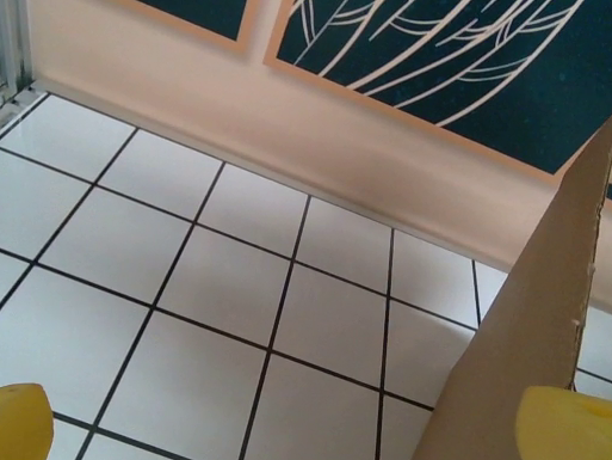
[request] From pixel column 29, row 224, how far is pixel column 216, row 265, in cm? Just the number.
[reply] 16.0
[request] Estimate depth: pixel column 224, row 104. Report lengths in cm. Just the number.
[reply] 50.7
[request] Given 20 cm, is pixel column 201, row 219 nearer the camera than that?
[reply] No
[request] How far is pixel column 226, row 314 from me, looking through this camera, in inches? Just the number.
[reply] 15.3
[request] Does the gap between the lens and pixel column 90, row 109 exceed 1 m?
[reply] No
